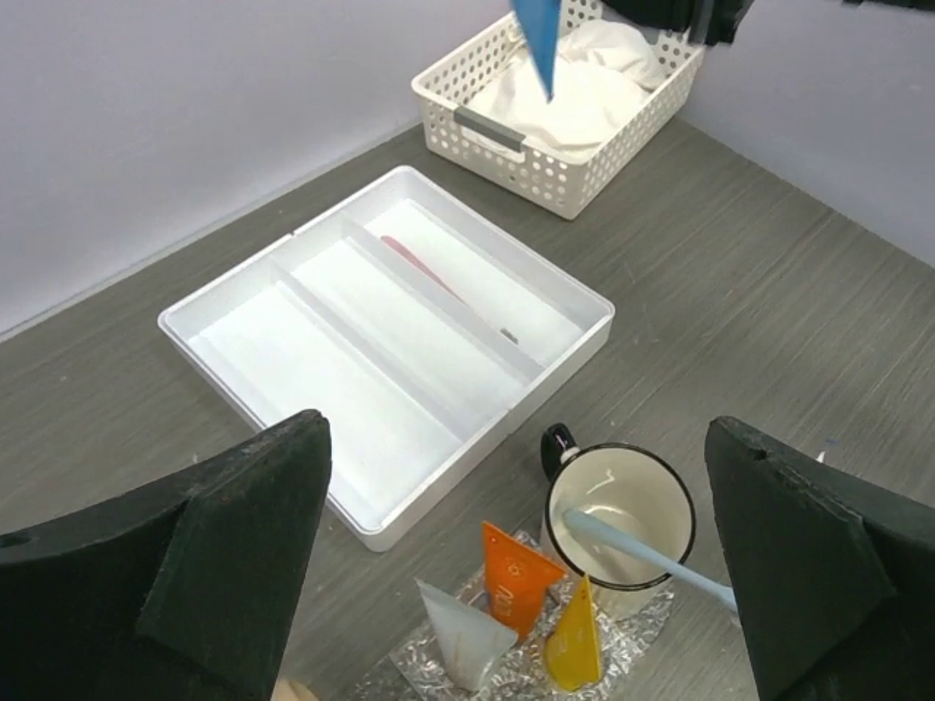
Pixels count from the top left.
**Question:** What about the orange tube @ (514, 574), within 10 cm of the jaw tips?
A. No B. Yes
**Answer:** A.

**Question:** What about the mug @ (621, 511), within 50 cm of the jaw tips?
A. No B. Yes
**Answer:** B.

